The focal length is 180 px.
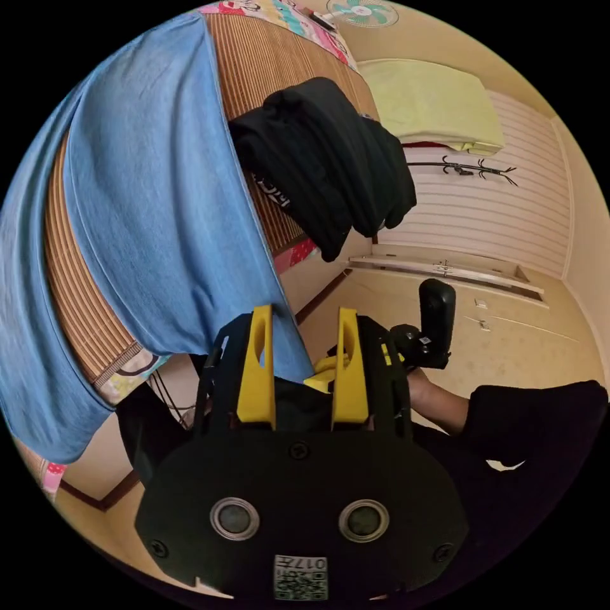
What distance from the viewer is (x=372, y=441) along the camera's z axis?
0.154 feet

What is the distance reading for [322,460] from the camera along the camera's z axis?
4.3 centimetres

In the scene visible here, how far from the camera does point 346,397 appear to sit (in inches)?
2.68

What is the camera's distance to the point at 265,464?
4.2 centimetres

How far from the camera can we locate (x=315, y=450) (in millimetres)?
46

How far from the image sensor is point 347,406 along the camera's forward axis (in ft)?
0.21

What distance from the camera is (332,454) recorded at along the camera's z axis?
0.04 m

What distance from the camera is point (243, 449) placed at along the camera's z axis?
45mm

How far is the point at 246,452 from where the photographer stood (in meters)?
0.04
